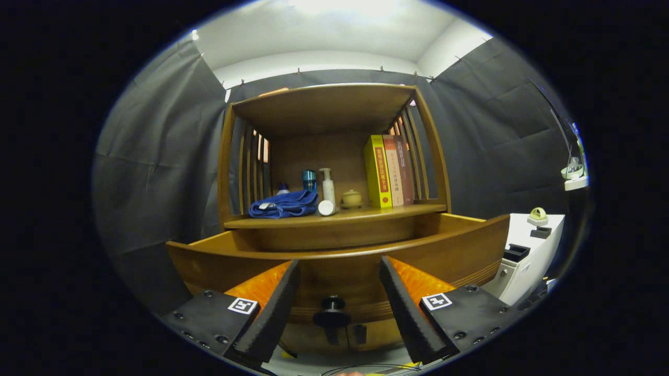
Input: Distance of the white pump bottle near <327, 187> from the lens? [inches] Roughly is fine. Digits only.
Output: 26
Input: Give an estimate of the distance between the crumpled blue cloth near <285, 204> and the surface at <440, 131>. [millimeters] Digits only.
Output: 1283
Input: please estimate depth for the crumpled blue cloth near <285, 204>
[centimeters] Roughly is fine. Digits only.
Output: 45
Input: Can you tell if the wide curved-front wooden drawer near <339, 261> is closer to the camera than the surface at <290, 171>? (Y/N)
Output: Y
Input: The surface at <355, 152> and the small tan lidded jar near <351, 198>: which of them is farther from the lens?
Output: surface at <355, 152>
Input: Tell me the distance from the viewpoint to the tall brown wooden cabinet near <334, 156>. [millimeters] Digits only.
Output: 726
